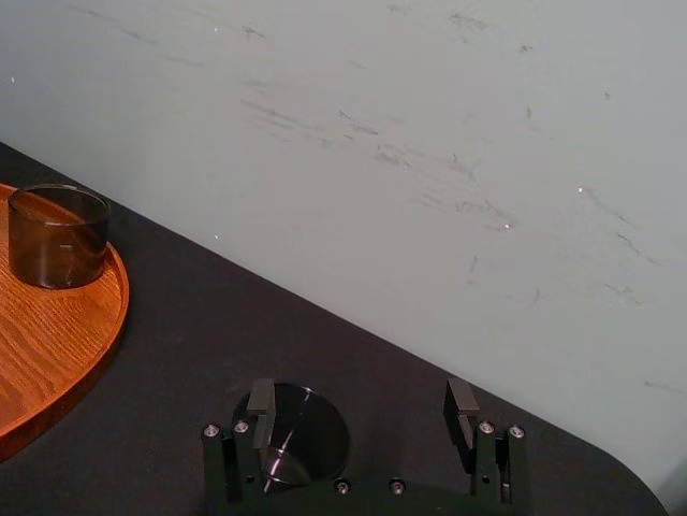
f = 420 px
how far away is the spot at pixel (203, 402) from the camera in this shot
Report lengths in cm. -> roughly 29.3 cm
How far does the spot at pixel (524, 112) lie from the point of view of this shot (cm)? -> roughly 34.4 cm
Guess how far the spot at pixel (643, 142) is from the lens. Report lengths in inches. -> roughly 12.8 in
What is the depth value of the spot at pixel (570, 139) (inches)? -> roughly 13.4 in
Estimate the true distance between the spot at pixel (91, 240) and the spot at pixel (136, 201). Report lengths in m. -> roughly 0.174 m
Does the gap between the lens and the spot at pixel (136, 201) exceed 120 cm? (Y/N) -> N
